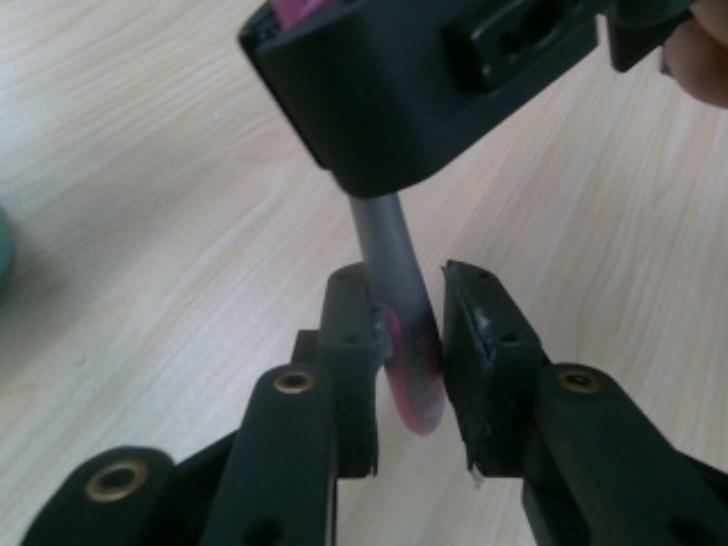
camera-to-point at (x=101, y=196) distance: 20 centimeters.
true distance the point at (x=553, y=335) to the point at (x=101, y=196): 20 centimeters.
the point at (x=58, y=37) depth (from camera): 24 centimeters.
true distance the point at (x=369, y=513) to the point at (x=549, y=337): 11 centimeters.
farther item, the point at (x=369, y=513) vs the point at (x=604, y=153): The point at (x=604, y=153).
the point at (x=103, y=394) camera range: 16 centimeters.
the point at (x=553, y=335) distance from viewpoint: 21 centimeters.
Euclidean distance the point at (x=103, y=394) to the point at (x=604, y=153): 29 centimeters.
